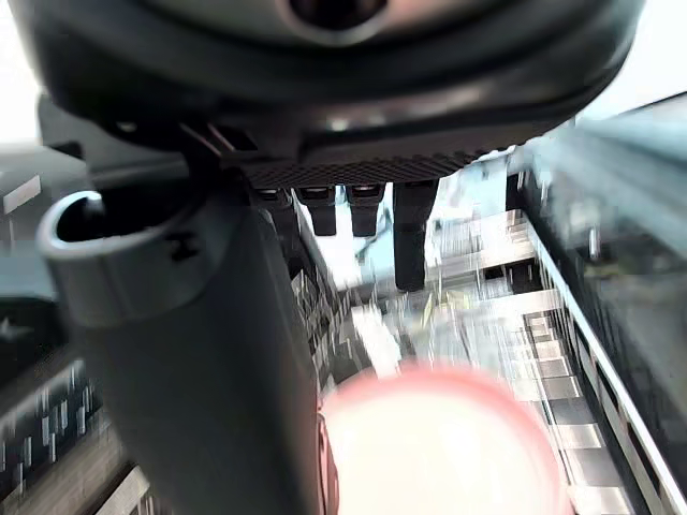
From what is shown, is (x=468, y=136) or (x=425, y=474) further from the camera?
(x=425, y=474)

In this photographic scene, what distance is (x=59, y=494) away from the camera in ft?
0.65

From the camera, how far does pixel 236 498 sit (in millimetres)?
62

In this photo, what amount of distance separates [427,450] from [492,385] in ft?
0.27

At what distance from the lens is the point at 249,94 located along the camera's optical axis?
0.04m

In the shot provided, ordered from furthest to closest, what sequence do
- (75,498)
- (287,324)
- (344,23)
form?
(75,498) → (287,324) → (344,23)

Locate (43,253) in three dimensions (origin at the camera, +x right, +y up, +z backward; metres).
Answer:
(-0.040, 0.001, -0.042)

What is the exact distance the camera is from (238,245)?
0.170ft

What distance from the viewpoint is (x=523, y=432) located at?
24.3cm

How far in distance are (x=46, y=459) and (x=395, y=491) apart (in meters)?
0.23

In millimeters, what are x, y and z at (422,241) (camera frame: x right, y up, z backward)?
(30, 8, -131)

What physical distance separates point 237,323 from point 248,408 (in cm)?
1.6

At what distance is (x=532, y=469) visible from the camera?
22.1 cm

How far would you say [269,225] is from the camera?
0.07m

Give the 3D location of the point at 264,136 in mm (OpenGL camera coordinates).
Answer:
(-12, 19, -48)

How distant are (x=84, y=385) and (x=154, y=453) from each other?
0.24m

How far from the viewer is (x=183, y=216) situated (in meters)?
0.04

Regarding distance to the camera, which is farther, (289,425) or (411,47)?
(289,425)

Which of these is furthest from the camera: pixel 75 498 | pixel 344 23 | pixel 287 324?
pixel 75 498

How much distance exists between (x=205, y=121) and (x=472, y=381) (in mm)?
304

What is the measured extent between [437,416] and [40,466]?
0.885 feet

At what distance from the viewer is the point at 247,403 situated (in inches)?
2.20

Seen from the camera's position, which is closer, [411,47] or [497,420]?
[411,47]
